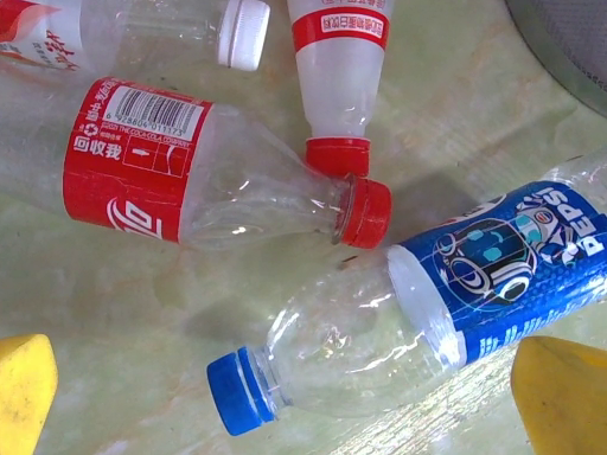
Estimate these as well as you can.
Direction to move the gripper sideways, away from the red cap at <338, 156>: left.
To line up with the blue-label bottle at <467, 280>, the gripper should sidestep right.
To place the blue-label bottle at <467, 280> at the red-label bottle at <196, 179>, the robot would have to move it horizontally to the left in the image.
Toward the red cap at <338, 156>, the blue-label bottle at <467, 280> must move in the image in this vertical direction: up.
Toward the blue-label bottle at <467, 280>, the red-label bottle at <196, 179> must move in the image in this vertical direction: down.
